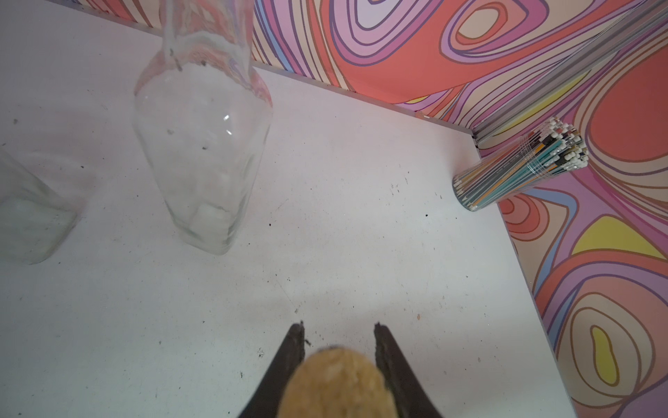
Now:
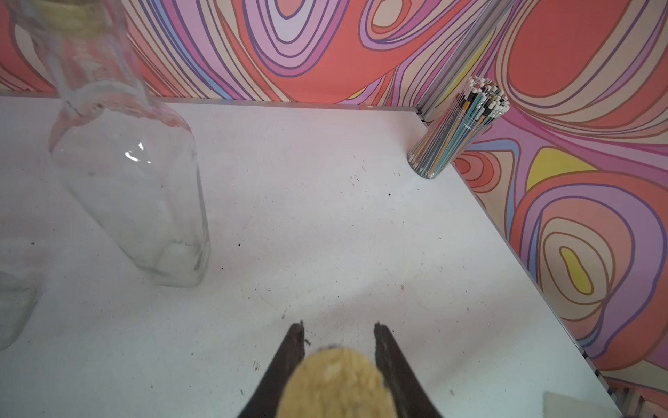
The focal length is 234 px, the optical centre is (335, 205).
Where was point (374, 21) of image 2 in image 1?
[460, 29]
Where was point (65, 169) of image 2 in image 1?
[144, 117]
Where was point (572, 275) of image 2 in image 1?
[597, 358]
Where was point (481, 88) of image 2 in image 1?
[563, 134]
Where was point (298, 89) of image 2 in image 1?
[360, 79]
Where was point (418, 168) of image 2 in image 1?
[461, 196]
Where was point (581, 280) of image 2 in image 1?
[607, 368]
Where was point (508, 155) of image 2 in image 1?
[562, 210]
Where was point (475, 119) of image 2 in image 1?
[544, 165]
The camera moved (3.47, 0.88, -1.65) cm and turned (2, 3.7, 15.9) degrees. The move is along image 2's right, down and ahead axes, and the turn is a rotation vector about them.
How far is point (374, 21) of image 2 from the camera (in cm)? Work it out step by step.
Match in image 1: (460, 29)
Lens distortion: small, but non-square pixels can throw off triangulation
Depth by eye ≈ 45.7 cm
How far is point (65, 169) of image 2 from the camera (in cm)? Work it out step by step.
Match in image 1: (144, 117)
Lens distortion: small
With the camera's turn undone = (144, 117) rotated by (-2, -3.7, -15.9) degrees = (102, 181)
Disparity in x = 102 - 65 = 37 px
Pixels from centre = 102 - 335 = -233 px
Depth = (focal length × move right - pixels from centre × move ahead) / disparity = (234 × 3.47 - (-233) × (-1.65)) / 37 = (811.98 - 384.45) / 37 = 427.53 / 37 = 11.6 cm
